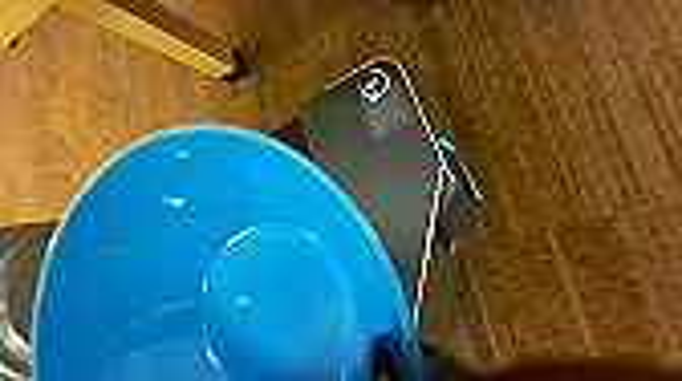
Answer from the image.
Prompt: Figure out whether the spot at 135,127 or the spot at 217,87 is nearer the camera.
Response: spot at 217,87

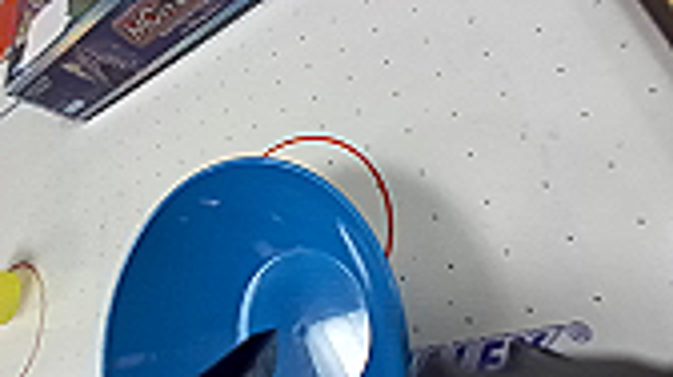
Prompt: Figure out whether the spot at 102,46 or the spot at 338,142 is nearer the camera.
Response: spot at 338,142

